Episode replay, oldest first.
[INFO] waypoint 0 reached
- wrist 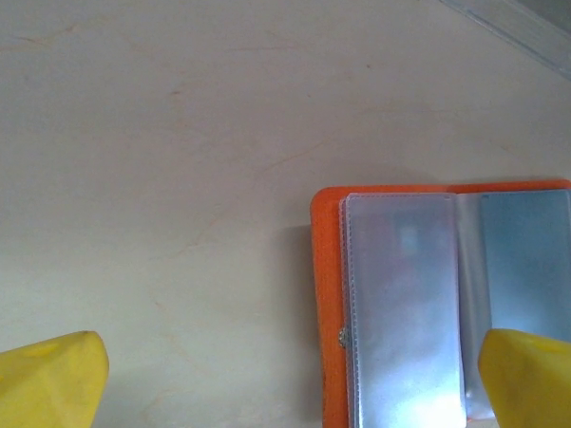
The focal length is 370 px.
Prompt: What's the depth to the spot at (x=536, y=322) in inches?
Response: 6.5

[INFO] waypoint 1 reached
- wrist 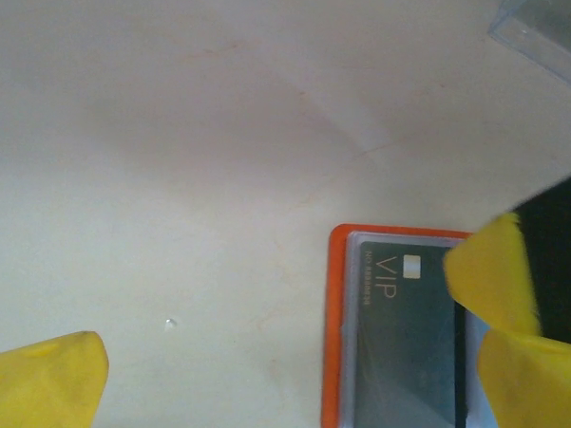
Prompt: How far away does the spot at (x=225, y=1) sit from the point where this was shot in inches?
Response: 7.7

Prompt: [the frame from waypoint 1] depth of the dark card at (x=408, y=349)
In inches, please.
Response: 7.0

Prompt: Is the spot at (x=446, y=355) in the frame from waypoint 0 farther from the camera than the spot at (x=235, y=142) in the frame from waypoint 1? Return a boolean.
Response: false

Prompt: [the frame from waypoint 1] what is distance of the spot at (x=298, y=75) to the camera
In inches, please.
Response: 7.7

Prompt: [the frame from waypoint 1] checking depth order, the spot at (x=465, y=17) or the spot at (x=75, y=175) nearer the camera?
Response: spot at (x=75, y=175)

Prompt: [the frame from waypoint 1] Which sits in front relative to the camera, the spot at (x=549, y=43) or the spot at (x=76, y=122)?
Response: spot at (x=76, y=122)

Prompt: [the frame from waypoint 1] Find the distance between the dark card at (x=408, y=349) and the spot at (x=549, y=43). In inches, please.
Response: 8.0

